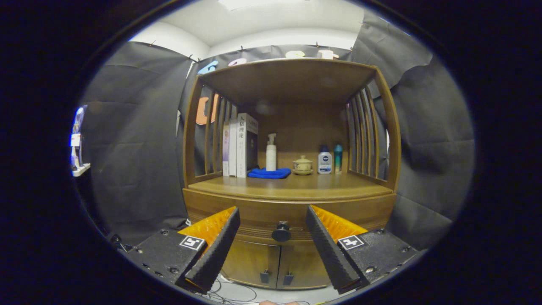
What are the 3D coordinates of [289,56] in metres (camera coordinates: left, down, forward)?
(-0.133, -0.994, 0.894)

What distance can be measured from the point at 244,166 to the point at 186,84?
3.917 ft

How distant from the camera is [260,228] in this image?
0.847 feet

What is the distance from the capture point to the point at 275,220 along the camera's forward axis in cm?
25.2

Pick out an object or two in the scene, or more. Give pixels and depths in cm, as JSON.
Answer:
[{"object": "white pump bottle", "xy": [271, 153], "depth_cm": 57.1}, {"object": "small lidded cup", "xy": [302, 164], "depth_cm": 52.7}, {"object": "slim teal bottle", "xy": [338, 159], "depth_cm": 56.1}, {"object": "folded blue cloth", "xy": [269, 173], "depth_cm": 48.2}]

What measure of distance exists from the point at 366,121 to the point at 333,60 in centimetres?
24.9

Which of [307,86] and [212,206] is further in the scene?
[307,86]

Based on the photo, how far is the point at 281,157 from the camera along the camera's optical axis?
0.613m

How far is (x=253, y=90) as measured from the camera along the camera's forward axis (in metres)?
0.454

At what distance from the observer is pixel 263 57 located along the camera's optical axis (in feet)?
3.033

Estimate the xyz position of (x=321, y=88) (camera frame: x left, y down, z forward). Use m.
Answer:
(-0.170, -0.280, 0.424)

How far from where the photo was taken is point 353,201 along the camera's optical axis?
0.228 m

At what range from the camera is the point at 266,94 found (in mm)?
496

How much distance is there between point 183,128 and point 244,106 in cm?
69.0

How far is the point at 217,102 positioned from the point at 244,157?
0.268 m

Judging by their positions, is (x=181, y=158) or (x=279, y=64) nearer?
(x=279, y=64)

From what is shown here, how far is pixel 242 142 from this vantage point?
0.475 meters

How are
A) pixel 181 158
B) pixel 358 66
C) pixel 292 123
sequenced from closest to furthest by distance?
1. pixel 358 66
2. pixel 292 123
3. pixel 181 158
